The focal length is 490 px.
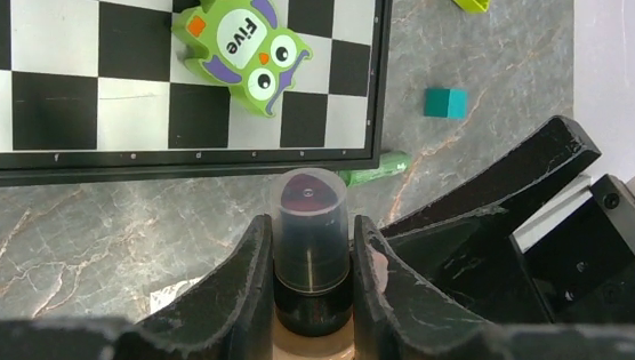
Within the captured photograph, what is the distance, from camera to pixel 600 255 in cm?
17.8

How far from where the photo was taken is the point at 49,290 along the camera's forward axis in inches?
10.74

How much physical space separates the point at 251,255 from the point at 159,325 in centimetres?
3.7

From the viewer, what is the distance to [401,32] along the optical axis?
40.6 cm

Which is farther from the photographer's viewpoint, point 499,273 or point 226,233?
point 226,233

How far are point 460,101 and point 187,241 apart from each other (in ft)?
0.848

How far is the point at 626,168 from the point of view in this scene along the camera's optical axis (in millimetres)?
621

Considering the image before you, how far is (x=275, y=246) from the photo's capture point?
121 millimetres

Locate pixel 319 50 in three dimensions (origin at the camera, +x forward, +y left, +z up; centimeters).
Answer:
(31.0, -0.1, 8.2)

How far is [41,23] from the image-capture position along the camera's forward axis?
8.50 inches

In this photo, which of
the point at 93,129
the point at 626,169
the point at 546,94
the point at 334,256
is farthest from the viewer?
the point at 626,169

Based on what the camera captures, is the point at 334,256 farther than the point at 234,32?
No

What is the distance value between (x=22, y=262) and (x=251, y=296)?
0.227 meters

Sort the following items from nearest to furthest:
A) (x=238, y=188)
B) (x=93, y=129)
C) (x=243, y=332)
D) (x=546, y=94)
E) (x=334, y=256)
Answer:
(x=243, y=332) < (x=334, y=256) < (x=93, y=129) < (x=238, y=188) < (x=546, y=94)

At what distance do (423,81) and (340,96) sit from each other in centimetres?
13.4

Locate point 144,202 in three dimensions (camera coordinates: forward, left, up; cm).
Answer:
(29.7, 10.4, -1.4)

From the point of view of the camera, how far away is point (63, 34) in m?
0.222

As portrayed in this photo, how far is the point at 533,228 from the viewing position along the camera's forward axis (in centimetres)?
20.0

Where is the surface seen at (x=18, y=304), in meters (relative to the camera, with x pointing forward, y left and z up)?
(0.264, 0.159, -0.066)

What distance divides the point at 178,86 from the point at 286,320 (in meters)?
0.172

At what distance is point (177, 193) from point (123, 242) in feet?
0.139

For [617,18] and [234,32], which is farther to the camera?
[617,18]

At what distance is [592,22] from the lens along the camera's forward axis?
0.594 m
